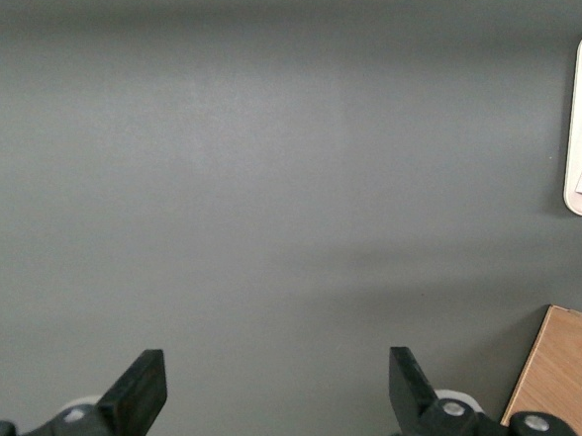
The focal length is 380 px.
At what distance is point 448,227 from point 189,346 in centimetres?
44.4

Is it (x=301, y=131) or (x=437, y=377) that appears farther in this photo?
(x=437, y=377)

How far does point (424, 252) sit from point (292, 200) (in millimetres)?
214

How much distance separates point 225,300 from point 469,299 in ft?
1.243

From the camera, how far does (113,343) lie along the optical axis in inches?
24.15

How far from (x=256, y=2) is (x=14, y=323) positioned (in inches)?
23.96

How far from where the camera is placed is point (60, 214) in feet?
1.915

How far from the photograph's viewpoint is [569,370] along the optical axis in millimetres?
499

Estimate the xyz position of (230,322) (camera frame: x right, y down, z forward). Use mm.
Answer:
(-95, 165, 602)

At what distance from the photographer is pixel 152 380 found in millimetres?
128

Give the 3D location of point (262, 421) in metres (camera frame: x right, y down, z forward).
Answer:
(-0.047, 0.338, 0.627)

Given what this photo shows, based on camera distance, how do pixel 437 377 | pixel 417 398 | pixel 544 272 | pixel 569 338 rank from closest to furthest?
pixel 417 398, pixel 569 338, pixel 544 272, pixel 437 377

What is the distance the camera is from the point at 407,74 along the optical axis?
538 mm

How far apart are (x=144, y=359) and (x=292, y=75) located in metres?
0.486

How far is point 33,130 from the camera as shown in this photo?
1.859 feet

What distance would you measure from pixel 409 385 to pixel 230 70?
520mm

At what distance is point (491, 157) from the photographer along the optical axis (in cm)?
55.2

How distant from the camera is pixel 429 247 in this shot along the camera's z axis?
57.2cm

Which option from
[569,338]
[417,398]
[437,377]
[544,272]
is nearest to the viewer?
[417,398]

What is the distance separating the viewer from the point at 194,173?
1.865 feet

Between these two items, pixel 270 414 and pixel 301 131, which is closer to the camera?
pixel 301 131

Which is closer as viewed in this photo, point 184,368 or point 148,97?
point 148,97

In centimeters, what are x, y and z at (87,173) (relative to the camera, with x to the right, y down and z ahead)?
(-29.9, -6.5, 57.4)
